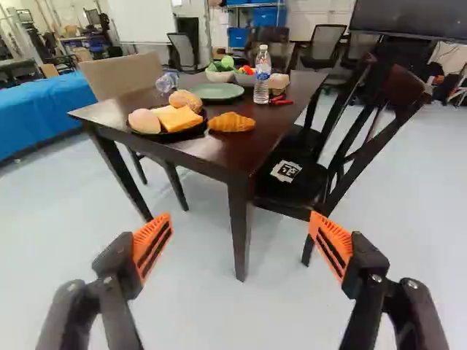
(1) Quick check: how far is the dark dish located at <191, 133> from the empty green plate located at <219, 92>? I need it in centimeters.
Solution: 43.0 cm
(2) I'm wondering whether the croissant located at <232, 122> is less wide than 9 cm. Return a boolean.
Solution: True
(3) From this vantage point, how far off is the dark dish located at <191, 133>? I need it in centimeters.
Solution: 51.5 cm
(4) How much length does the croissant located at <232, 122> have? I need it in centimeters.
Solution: 14.2 cm
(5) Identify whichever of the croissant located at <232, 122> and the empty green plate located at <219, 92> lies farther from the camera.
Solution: The empty green plate
